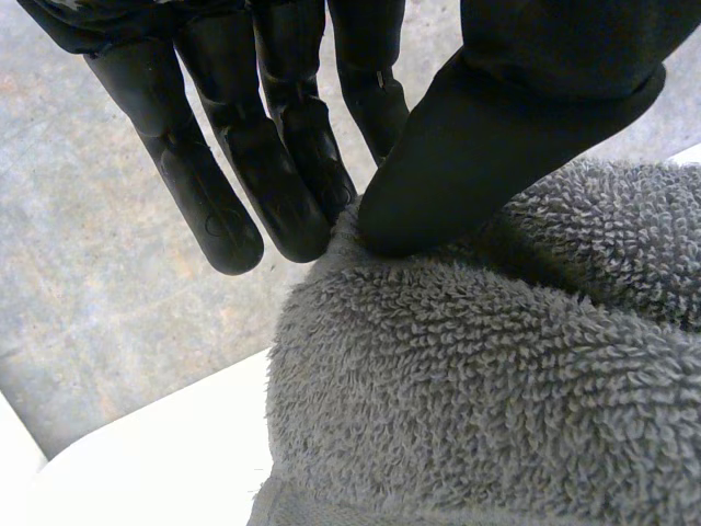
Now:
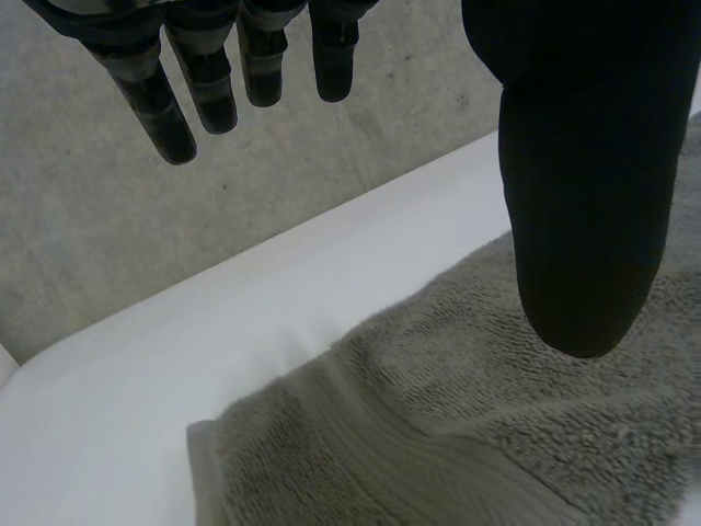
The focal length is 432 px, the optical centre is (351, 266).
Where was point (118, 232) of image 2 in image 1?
[159, 316]
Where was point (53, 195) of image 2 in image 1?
[95, 278]
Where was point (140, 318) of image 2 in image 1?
[174, 417]
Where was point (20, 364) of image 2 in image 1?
[49, 459]
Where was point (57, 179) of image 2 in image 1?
[101, 261]
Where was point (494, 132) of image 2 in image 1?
hidden
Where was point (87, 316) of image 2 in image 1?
[121, 405]
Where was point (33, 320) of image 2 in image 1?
[66, 409]
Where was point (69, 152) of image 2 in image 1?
[115, 234]
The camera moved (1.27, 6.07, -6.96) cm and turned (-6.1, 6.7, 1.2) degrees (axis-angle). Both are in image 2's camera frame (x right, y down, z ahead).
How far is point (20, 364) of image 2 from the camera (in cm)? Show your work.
In image 1: (49, 459)
Lens distortion: small
With the camera's turn undone = (49, 459) rotated by (6.1, -6.7, -1.2) degrees = (-13, 428)
Parallax in y = 428 - 364 = 64 px
Pixels from centre = 428 - 266 = 162 px
Depth = (focal length × move down - pixels from centre × move ahead) / parallax = (432 × 6.07 - 162 × (-6.96)) / 64 = (2622.24 - (-1127.52)) / 64 = 3749.76 / 64 = 58.6 cm
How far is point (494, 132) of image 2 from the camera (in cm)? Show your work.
In image 1: hidden, so can't triangulate
Depth ≈ 75.5 cm
